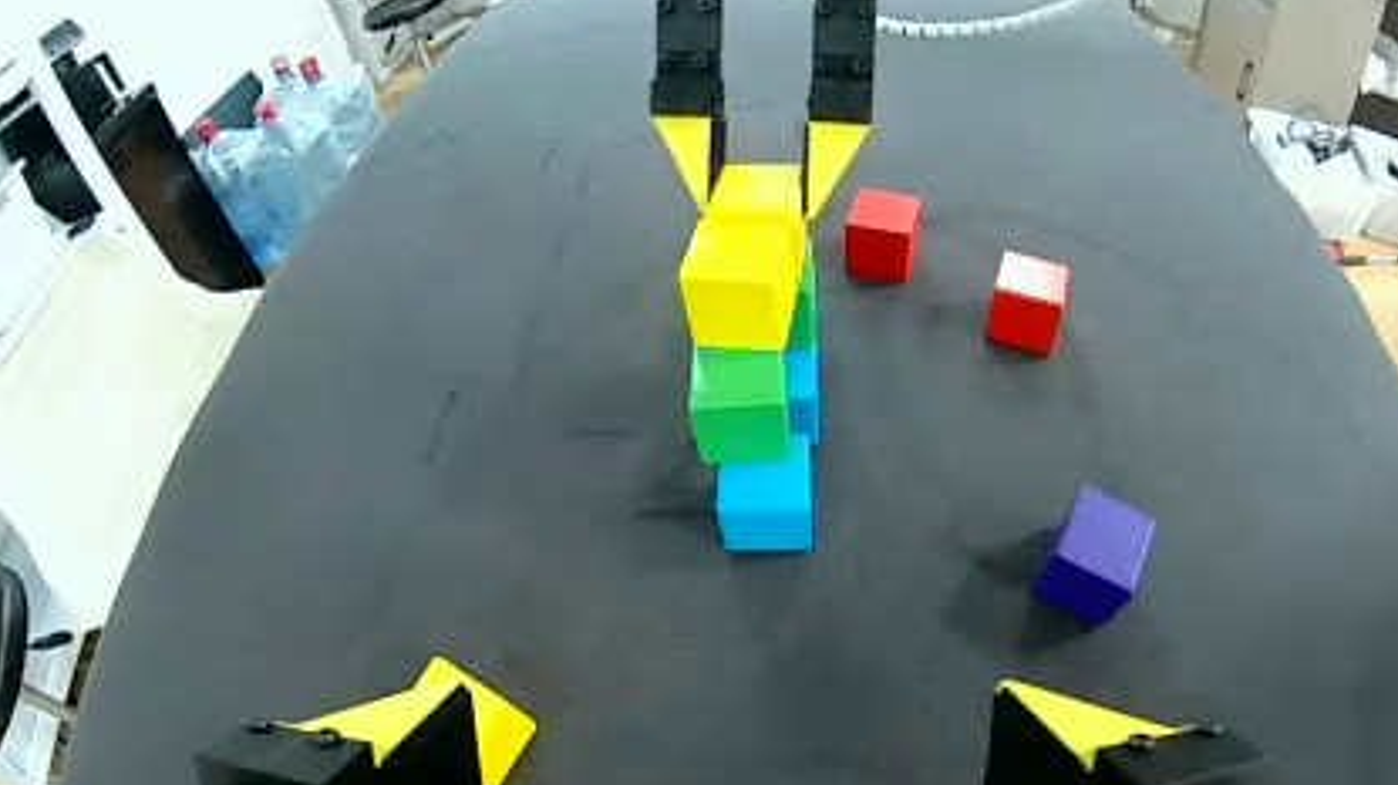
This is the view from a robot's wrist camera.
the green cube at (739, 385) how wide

0.030 m.

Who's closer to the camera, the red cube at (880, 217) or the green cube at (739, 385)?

The green cube.

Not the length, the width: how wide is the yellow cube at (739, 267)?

0.033 m.

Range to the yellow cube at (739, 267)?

0.206 m.

